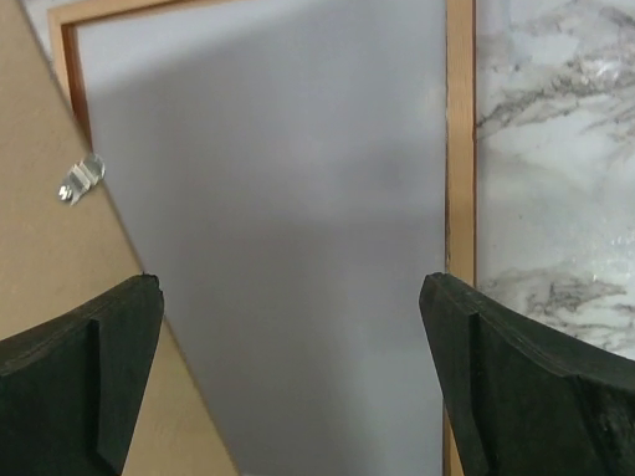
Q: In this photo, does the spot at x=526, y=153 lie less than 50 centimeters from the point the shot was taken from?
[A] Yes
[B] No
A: A
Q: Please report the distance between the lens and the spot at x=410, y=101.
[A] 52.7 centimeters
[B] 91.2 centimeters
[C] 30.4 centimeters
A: C
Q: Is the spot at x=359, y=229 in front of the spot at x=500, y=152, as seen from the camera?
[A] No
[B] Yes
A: A
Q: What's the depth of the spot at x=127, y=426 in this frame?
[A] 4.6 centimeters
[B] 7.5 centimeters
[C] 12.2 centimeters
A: C
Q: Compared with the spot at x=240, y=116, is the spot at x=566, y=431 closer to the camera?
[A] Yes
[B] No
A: A
